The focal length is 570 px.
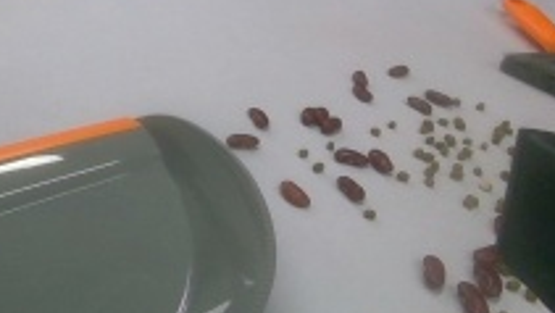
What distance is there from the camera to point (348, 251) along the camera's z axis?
23.9 centimetres

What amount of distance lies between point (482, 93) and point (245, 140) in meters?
0.185

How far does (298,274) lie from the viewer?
221 millimetres

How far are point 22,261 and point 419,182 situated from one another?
18.6cm

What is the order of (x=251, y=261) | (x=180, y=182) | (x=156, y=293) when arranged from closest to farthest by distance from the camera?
(x=156, y=293)
(x=251, y=261)
(x=180, y=182)

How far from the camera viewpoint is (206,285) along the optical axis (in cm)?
20.5

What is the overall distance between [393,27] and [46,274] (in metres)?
0.353

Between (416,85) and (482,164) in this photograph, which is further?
(416,85)

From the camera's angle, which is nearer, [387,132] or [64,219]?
[64,219]

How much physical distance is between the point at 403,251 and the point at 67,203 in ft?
0.450

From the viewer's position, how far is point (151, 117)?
0.266 metres

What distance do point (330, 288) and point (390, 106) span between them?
15.8 cm

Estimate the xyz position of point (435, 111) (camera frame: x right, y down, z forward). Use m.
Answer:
(0.091, -0.027, 0.356)

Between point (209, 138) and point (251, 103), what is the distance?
3.34 inches

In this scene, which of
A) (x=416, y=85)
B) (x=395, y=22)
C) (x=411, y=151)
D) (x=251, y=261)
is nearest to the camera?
(x=251, y=261)

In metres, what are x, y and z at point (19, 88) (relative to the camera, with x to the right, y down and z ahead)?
(-0.135, -0.036, 0.281)

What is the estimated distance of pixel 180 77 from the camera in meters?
0.327

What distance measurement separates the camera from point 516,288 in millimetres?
241

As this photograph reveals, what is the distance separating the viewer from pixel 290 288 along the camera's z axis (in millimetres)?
215

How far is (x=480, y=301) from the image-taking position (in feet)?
0.749

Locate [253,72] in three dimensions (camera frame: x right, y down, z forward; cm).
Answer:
(-1.5, -5.2, 35.0)

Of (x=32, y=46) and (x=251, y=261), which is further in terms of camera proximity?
(x=32, y=46)

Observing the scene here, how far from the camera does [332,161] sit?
289 mm
